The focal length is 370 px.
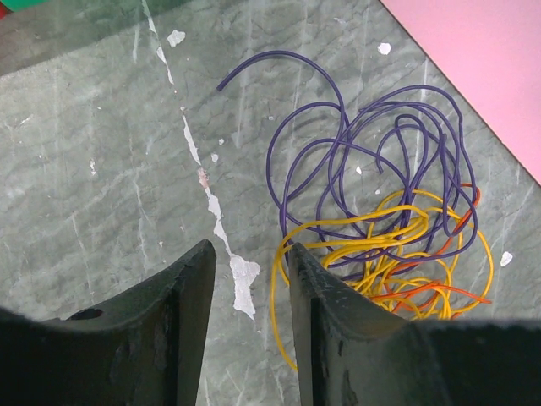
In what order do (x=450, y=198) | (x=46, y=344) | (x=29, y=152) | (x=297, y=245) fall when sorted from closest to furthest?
(x=46, y=344) < (x=297, y=245) < (x=29, y=152) < (x=450, y=198)

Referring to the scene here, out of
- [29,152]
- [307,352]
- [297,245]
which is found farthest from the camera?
[29,152]

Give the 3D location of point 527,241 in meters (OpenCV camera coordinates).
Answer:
(0.174, 0.026, 0.246)

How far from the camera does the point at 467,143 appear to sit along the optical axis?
0.22 meters

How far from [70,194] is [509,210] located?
26.1 centimetres

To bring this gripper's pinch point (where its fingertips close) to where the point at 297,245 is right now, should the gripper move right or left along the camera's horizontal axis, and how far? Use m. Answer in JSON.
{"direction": "right", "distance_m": 0.018}

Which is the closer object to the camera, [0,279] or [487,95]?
[0,279]

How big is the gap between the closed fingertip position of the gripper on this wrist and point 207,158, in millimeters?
61

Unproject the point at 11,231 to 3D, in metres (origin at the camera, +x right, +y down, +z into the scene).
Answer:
(-0.123, 0.013, 0.169)

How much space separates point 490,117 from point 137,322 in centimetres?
23.4

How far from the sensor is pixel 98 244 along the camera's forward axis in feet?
0.59

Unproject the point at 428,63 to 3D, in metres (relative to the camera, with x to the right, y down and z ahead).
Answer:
(0.091, -0.080, 0.210)

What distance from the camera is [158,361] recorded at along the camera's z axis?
7.3 centimetres

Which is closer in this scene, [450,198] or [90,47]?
[90,47]

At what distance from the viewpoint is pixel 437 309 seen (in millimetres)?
230

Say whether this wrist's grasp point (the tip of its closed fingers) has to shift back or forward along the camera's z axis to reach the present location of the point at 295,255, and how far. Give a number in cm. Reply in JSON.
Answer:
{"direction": "back", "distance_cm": 2.4}

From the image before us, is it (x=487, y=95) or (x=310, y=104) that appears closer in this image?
(x=310, y=104)

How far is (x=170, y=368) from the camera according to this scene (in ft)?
0.27

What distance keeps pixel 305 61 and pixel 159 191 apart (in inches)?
3.90

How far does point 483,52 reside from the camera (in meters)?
0.22

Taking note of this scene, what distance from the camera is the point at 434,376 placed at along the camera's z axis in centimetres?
3.2

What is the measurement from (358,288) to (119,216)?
14.1 centimetres

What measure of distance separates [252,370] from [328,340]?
16.6cm

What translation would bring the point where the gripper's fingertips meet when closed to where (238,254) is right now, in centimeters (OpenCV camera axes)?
(-0.9, 0.9, 4.9)

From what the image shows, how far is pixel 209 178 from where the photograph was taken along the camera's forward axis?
18.9cm

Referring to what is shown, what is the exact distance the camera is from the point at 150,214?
184 mm

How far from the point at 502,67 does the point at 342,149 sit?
114 millimetres
